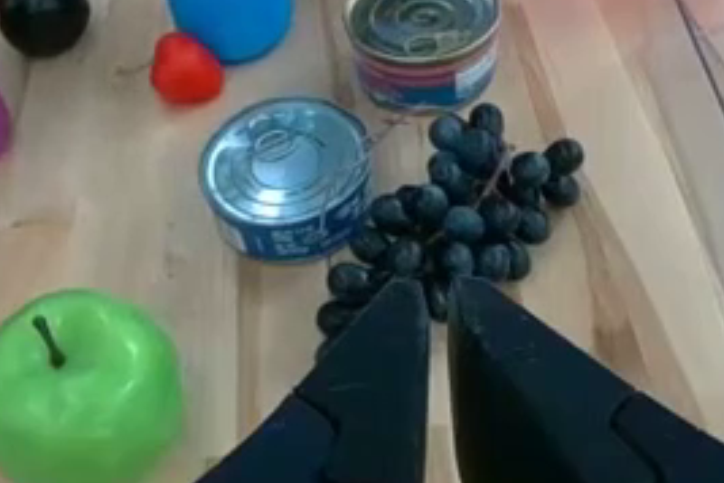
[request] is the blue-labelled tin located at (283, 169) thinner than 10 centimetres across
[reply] yes
